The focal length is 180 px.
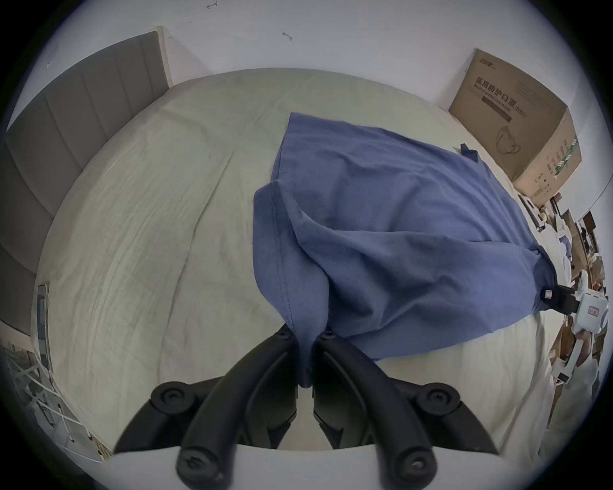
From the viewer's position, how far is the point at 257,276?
0.14 meters

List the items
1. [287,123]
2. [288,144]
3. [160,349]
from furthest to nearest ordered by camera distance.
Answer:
[287,123]
[288,144]
[160,349]

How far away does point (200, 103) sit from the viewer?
12.71 inches

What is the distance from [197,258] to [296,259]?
0.321ft

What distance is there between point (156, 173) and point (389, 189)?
328mm

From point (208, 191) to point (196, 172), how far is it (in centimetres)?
4.8

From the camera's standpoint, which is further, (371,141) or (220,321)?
(371,141)

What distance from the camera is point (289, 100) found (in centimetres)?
32.8

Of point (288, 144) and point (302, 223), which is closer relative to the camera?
point (302, 223)

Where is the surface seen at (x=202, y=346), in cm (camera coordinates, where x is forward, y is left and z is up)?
(12.0, 8.5, -8.4)

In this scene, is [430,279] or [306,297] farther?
[430,279]

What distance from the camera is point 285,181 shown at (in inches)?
7.86

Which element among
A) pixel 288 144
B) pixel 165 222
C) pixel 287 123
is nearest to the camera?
pixel 165 222

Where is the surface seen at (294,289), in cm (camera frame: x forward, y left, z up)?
(12.1, 0.8, -3.0)

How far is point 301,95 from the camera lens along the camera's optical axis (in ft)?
1.15

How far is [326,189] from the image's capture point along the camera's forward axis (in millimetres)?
197

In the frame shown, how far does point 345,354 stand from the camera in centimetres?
6.9

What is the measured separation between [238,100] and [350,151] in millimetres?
312

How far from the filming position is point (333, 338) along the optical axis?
81mm

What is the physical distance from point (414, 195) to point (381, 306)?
0.526 feet

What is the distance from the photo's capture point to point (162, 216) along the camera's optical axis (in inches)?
6.69

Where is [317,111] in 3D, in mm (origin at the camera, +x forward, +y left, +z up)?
(309, -23, 272)

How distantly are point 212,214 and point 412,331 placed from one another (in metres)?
0.22
